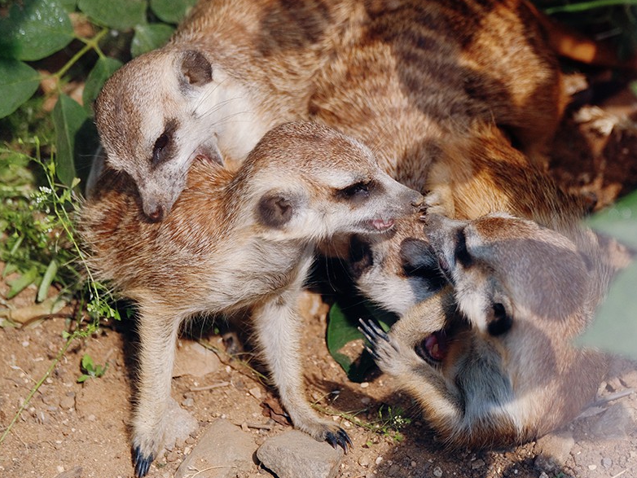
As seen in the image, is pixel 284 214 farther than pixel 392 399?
No

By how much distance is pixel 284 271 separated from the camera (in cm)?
277

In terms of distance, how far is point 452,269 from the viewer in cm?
264

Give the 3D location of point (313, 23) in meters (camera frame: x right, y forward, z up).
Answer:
(-0.03, 3.79, 1.17)

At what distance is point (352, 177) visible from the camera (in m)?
2.59

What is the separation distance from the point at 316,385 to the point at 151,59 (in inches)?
64.7

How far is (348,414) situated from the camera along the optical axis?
2997 millimetres

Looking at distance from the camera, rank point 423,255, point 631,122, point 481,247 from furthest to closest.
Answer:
point 631,122 > point 423,255 > point 481,247

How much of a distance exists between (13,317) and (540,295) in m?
2.27

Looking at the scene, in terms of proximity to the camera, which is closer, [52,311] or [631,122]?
[52,311]

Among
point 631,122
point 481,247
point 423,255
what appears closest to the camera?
point 481,247

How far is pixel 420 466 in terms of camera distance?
9.02ft

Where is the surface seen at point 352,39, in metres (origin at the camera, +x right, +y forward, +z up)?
(0.18, 3.67, 1.05)

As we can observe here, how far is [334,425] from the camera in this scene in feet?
9.51

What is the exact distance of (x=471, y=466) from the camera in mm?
2745

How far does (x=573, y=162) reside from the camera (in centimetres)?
408

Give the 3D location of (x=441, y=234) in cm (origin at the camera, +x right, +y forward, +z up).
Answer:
(48, 272, 2)

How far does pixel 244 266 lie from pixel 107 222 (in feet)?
2.70

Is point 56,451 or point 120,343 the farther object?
point 120,343

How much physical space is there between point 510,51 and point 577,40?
66 cm

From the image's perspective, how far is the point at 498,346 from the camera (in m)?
2.54

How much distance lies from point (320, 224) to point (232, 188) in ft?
1.27

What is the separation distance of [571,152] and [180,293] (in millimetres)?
2527
